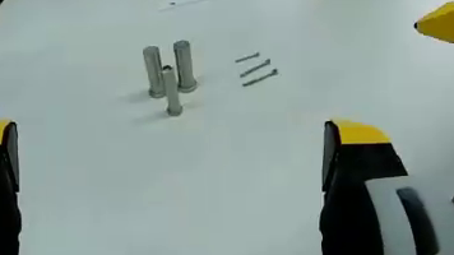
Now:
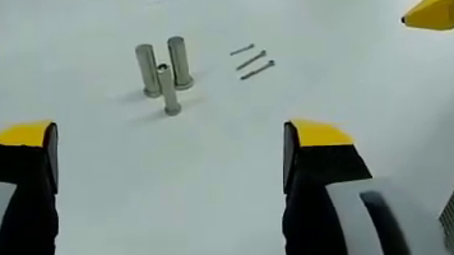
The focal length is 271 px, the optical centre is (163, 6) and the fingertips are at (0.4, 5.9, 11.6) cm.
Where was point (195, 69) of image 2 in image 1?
[200, 73]
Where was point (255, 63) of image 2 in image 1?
[259, 71]
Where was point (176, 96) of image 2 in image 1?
[179, 98]
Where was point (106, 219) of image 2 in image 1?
[102, 215]
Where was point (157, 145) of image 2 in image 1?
[157, 144]
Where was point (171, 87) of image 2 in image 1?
[174, 89]
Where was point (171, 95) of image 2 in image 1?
[174, 96]
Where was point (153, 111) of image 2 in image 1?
[156, 111]
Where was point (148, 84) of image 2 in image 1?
[153, 85]
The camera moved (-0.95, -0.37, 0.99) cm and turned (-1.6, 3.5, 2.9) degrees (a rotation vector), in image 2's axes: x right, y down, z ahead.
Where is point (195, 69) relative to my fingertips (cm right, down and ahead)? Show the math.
In image 1: (200, 73)
Lens distortion: small
Corrected for the turn = (200, 73) rotated by (1.6, -3.5, -2.9) degrees = (186, 63)
Parallax in x = 186 - 195 = -9 px, too small to triangulate
Depth ≈ 34.5 cm
Right of the camera ≈ 4.2 cm
Down from the camera ≈ 8.2 cm
Offset = (right, down, depth) - fingertips = (4.2, 8.2, 34.5) - (0.4, 5.9, 11.6) = (3.8, 2.3, 22.9) cm
Is that point where the fingertips would close? no
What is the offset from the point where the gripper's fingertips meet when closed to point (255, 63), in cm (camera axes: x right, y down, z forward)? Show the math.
In image 1: (259, 71)
Lens distortion: too large to triangulate
Depth ≈ 33.3 cm
Right of the camera ≈ 12.0 cm
Down from the camera ≈ 7.3 cm
Offset = (right, down, depth) - fingertips = (12.0, 7.3, 33.3) - (0.4, 5.9, 11.6) = (11.6, 1.4, 21.7) cm
Is that point where the fingertips would close? no
